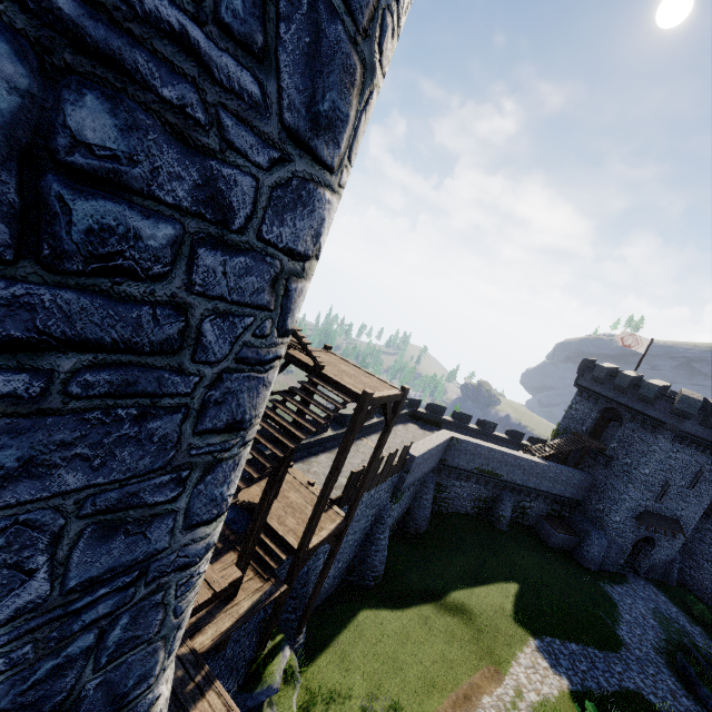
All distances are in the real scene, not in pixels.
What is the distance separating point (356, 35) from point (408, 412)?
99.9 feet

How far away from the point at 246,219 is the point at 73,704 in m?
3.83

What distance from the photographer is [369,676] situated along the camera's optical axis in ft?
54.7

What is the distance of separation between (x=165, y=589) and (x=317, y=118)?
3.80 meters

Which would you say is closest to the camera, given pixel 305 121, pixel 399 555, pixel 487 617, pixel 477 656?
pixel 305 121

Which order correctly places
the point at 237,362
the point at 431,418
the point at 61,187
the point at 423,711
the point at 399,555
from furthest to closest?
the point at 431,418 → the point at 399,555 → the point at 423,711 → the point at 237,362 → the point at 61,187

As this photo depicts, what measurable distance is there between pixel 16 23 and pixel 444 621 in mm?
27111

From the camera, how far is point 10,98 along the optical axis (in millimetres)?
1220

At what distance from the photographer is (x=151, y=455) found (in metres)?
2.32

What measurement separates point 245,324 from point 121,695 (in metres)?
3.54

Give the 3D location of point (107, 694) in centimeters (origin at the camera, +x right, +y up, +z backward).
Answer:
(-208, -284, -298)

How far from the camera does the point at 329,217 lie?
111 inches

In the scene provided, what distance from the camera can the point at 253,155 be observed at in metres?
2.01

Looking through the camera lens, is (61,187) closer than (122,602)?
Yes

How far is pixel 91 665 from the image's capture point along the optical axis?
269 cm

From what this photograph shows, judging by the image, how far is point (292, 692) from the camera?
44.9 feet

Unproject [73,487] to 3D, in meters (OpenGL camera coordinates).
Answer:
(-1.57, -0.74, -1.99)

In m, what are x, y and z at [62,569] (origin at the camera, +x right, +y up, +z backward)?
(-1.77, -1.28, -2.15)

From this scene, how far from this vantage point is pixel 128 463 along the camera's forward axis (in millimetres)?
2201

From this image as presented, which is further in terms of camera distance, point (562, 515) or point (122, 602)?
point (562, 515)

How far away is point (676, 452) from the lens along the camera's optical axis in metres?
30.6

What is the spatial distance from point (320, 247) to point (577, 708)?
1004 inches

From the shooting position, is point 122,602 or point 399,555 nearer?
point 122,602
